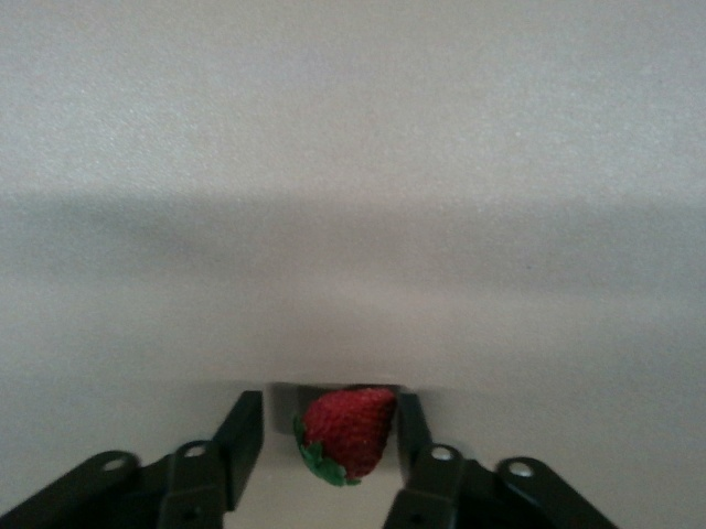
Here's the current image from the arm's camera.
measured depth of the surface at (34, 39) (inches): 6
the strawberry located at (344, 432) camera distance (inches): 5
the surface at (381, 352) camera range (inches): 6
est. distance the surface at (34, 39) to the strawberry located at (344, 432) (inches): 6
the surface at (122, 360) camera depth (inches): 6
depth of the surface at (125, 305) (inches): 6
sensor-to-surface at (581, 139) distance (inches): 5
